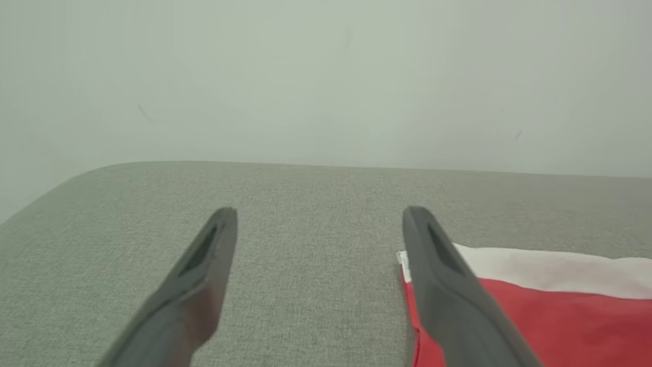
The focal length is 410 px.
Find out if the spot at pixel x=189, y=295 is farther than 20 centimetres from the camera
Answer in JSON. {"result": false}
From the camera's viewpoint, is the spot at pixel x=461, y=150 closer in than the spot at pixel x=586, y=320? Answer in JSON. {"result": false}
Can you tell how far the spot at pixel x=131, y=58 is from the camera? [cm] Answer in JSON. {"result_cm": 62.9}
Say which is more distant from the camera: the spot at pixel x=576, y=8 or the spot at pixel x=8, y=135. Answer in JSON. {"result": "spot at pixel x=8, y=135"}
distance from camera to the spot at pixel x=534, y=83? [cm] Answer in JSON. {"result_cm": 62.6}
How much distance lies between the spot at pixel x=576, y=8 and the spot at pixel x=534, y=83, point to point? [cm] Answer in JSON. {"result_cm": 11.1}
